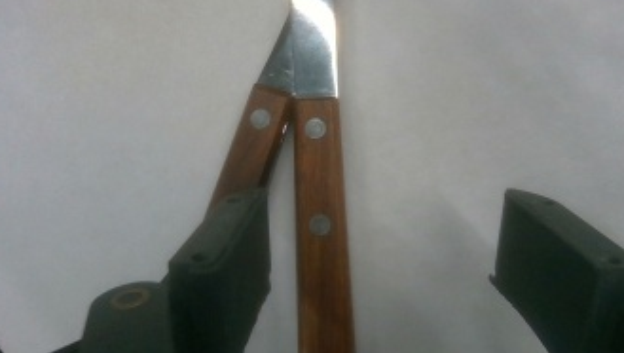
Operator: Looking at this photo, what's the depth of pixel (196, 264)? Report lengths in millimetres.
Robot: approx. 67 millimetres
Operator: Please report the distance between the lens and pixel (509, 346). Report lengths in millimetres.
Robot: approx. 113 millimetres
Operator: Now find how far pixel (97, 207) is from pixel (177, 283). Report lengths in millimetres.
Robot: approx. 82 millimetres
Operator: I want to know how far pixel (82, 42) is from the camera. Report lengths in millimetres.
Robot: approx. 144 millimetres
Operator: distance from camera to pixel (177, 283)? Report lengths in millimetres.
Robot: approx. 66 millimetres
Operator: I need to know: is pixel (97, 207) over 300 millimetres from the camera?
Robot: no
Operator: What's the range from the camera to pixel (12, 55)? Report lengths in millimetres.
Robot: approx. 146 millimetres
